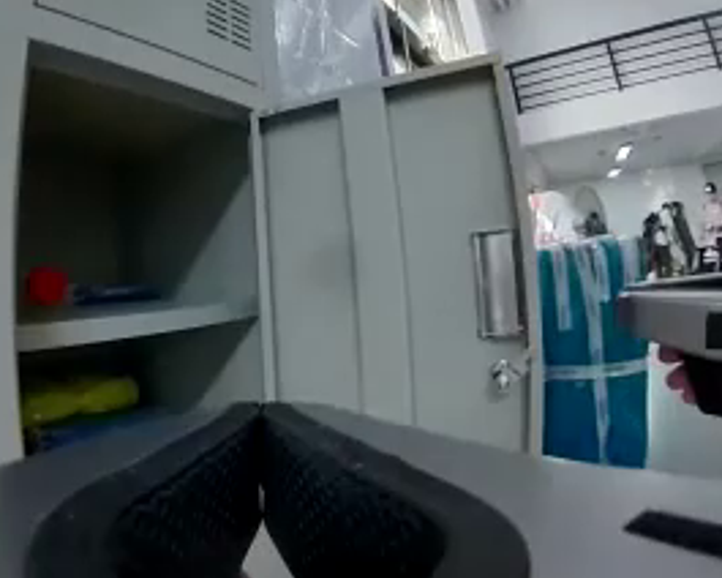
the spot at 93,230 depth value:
55.6 centimetres.
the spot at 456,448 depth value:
9.3 centimetres.
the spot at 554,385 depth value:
133.6 centimetres.
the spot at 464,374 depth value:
36.4 centimetres.
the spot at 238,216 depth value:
46.1 centimetres.
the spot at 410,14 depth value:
332.7 centimetres.
